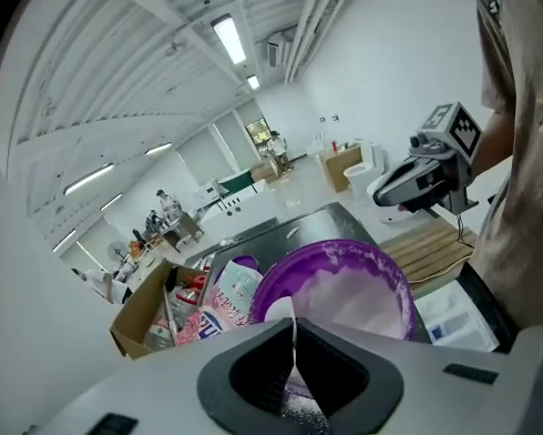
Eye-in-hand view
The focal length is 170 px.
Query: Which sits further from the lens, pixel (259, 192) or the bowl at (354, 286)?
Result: pixel (259, 192)
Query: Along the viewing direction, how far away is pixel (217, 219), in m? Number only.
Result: 3.31
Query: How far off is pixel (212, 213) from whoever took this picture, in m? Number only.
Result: 3.38
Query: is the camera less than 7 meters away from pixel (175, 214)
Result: yep
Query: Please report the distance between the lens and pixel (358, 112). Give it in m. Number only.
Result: 2.27
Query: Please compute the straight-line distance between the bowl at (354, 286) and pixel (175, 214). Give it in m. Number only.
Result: 4.79
